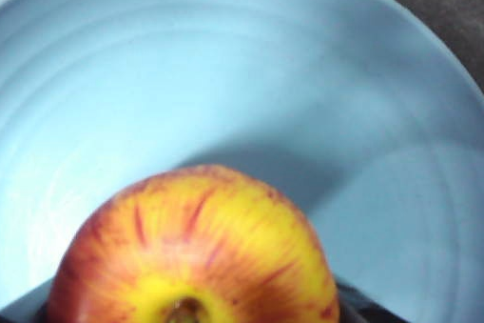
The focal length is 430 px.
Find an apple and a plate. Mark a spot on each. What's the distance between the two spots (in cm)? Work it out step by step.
Apple: pixel (194, 279), depth: about 8.4 cm
Plate: pixel (102, 78), depth: about 13.4 cm
Offset in the image plane: about 6.0 cm
Depth offset = 13.4 - 8.4 = 5.0 cm
Straight-line distance = sqrt(offset in the image plane^2 + depth offset^2) = sqrt(6.0^2 + 5.0^2) = 7.8 cm
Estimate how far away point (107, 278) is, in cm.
8.5
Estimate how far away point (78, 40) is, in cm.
12.8
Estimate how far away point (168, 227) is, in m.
0.09
